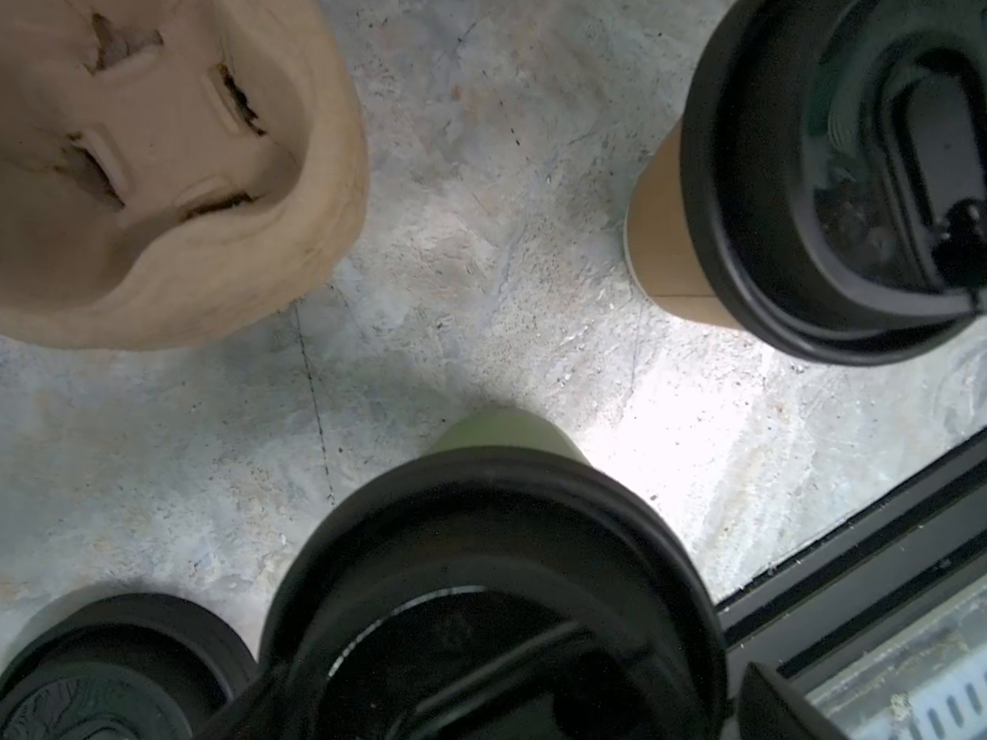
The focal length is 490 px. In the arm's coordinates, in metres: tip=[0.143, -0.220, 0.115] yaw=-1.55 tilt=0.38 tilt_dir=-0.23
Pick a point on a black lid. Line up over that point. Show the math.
Black lid: at (882, 113)
Going straight down, the gripper lands at: (516, 686)
Error right in the picture ≈ 0.071 m
Error up in the picture ≈ 0.103 m
Picture right, in the arm's axes = (cos(yaw), sin(yaw)) = (cos(-1.55), sin(-1.55)) = (0.021, -1.000)
Picture up, in the arm's axes = (-sin(yaw), cos(yaw)) = (1.000, 0.021)
Move = error right · picture right + error up · picture up = 0.071 · (0.021, -1.000) + 0.103 · (1.000, 0.021) = (0.104, -0.069) m
Goal = tip + move = (0.143, -0.220) + (0.104, -0.069) = (0.247, -0.289) m
Length of the move = √(0.104² + (-0.069)²) = 0.125 m
Lined up to begin with (within 0.02 m)? 0.125 ≥ 0.02, so no
